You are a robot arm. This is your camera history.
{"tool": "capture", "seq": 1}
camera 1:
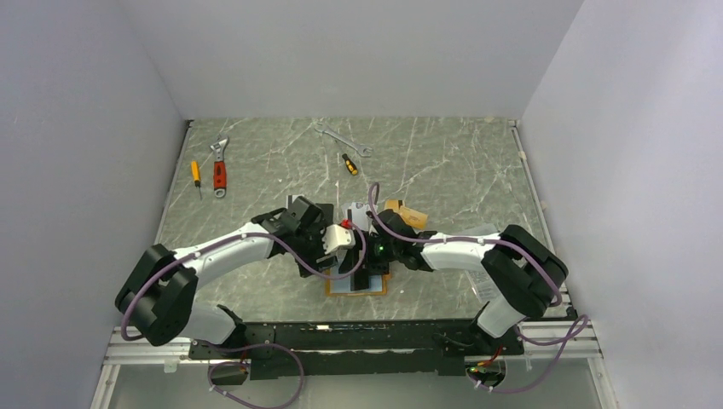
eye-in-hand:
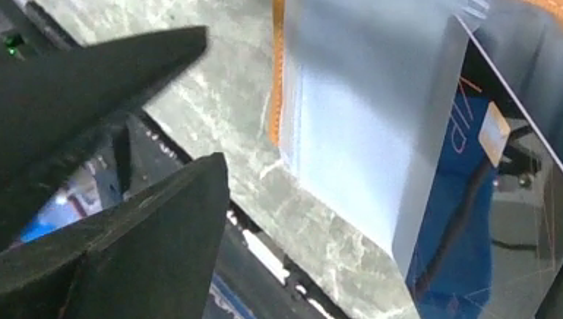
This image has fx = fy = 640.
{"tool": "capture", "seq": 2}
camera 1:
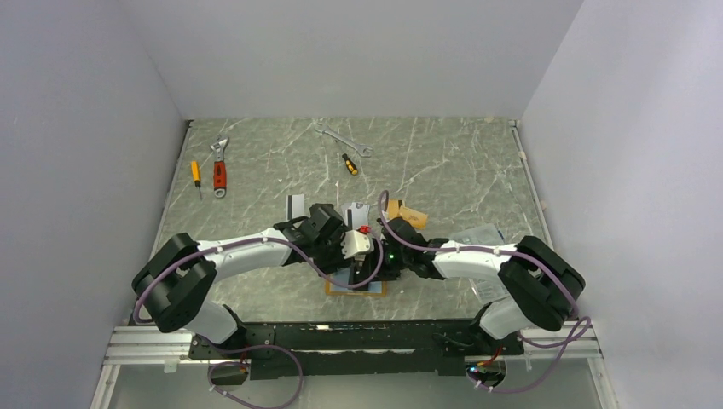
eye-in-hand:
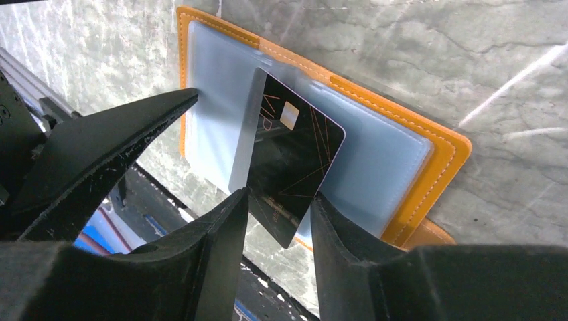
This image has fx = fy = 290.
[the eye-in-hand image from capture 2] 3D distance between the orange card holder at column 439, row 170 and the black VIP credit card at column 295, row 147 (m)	0.06
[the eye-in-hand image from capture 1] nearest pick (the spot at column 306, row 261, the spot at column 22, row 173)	spot at column 22, row 173
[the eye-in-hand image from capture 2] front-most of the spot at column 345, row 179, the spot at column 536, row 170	spot at column 536, row 170
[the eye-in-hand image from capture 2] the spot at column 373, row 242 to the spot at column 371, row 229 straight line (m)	0.06
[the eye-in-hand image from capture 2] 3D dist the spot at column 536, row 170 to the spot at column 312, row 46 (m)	0.09
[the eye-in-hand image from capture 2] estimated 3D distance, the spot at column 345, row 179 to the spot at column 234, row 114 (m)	0.07
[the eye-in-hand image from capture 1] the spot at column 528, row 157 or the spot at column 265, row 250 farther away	spot at column 265, row 250
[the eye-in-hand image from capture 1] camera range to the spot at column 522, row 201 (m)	0.12
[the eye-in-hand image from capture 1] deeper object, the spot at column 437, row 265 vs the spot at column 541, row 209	spot at column 437, row 265
